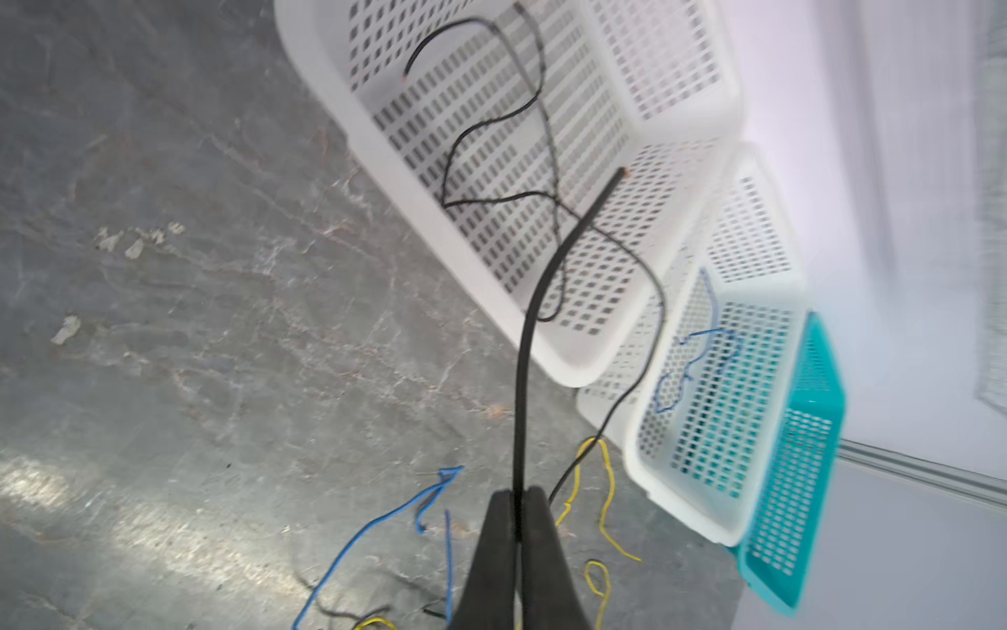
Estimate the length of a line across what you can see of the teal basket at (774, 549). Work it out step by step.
True size ≈ 35.1 cm
Opposite edges: (760, 595), (828, 343)
Size in pixels = √((828 − 760)² + (595 − 343)²) = 261 px
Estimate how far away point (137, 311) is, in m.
0.20
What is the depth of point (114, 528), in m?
0.20
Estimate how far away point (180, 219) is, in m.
0.20
